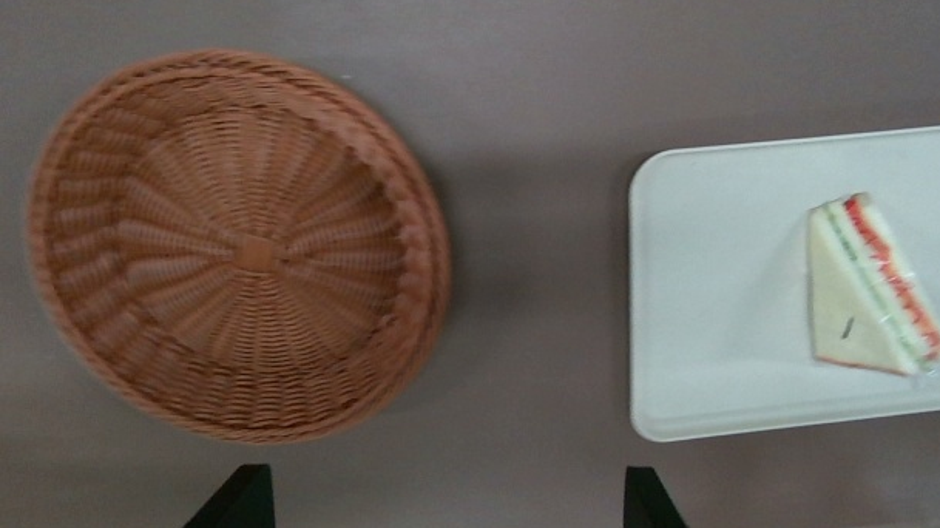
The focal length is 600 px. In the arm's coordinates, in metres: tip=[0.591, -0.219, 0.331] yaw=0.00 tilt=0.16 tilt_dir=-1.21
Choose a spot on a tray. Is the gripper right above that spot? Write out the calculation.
Tray: at (710, 306)
Where the gripper would land: (457, 221)
Gap right in the image ≈ 0.216 m
Gap up in the image ≈ -0.080 m
Image right, in the arm's axes = (cos(yaw), sin(yaw)) = (cos(0.00), sin(0.00)) = (1.000, 0.000)
Image up, in the arm's axes = (-sin(yaw), cos(yaw)) = (0.000, 1.000)
Move = gap right * image right + gap up * image up = 0.216 * (1.000, 0.000) + (-0.080) * (0.000, 1.000) = (0.216, -0.080) m
New position = tip + move = (0.591, -0.219) + (0.216, -0.080) = (0.807, -0.299) m
Length of the move = sqrt(0.216^2 + (-0.080)^2) = 0.230 m
Lined up (within 0.02 m)? 0.230 >= 0.02, so no
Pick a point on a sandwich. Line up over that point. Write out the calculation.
Sandwich: at (875, 289)
Where the gripper would land: (457, 221)
Gap right in the image ≈ 0.315 m
Gap up in the image ≈ -0.046 m
Image right, in the arm's axes = (cos(yaw), sin(yaw)) = (cos(0.00), sin(0.00)) = (1.000, 0.000)
Image up, in the arm's axes = (-sin(yaw), cos(yaw)) = (0.000, 1.000)
Move = gap right * image right + gap up * image up = 0.315 * (1.000, 0.000) + (-0.046) * (0.000, 1.000) = (0.315, -0.046) m
New position = tip + move = (0.591, -0.219) + (0.315, -0.046) = (0.906, -0.265) m
Length of the move = sqrt(0.315^2 + (-0.046)^2) = 0.318 m
Already lined up (within 0.02 m)? 0.318 >= 0.02, so no
